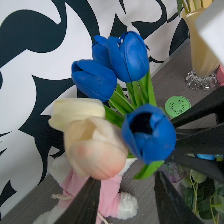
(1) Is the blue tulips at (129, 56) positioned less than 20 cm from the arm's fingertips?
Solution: Yep.
